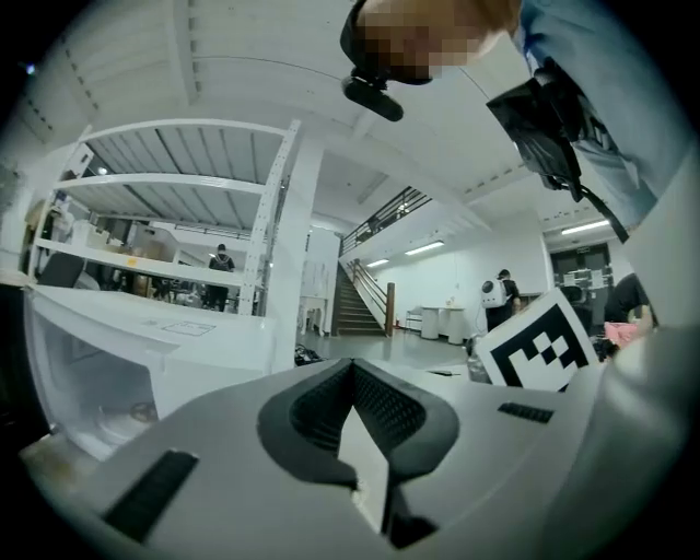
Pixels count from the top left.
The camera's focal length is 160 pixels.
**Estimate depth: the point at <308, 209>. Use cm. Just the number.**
118

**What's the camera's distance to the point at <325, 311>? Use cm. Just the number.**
313

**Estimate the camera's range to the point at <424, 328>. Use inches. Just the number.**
143

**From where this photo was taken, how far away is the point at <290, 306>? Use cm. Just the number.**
106

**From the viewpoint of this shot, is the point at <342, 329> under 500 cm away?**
Yes.

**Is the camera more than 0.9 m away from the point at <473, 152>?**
Yes.

